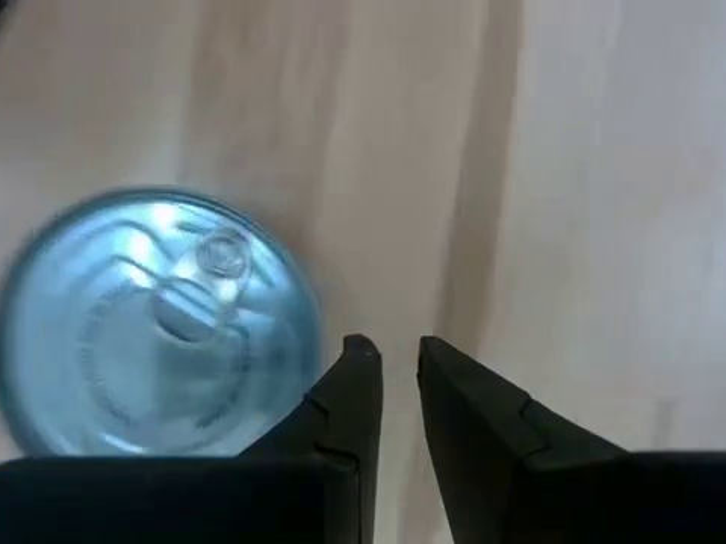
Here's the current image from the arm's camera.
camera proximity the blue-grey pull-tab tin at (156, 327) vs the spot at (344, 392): spot at (344, 392)
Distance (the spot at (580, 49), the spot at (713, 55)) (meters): 0.044
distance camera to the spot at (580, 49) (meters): 0.157
